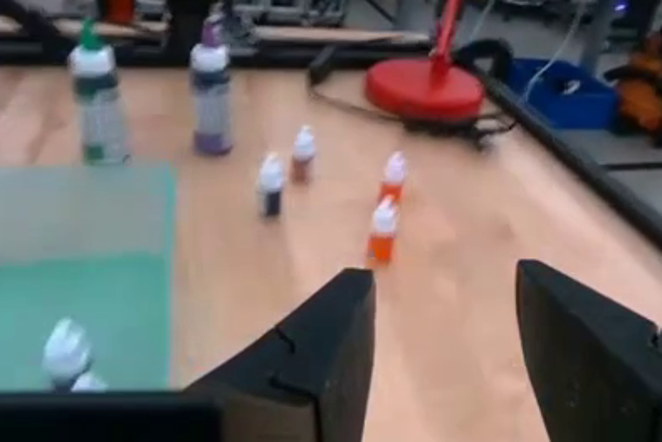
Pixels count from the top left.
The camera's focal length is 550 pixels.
[request] In which direction, leftward or rightward from the camera, would a sideways sweep of the orange bottle near x=385, y=217 bring it into contact with the purple bottle near x=210, y=78?
[reply] leftward
[request] If the robot pushed the orange bottle near x=385, y=217 sideways toward the purple bottle near x=210, y=78, would it push to the right or left, as seen by the camera?
[reply] left
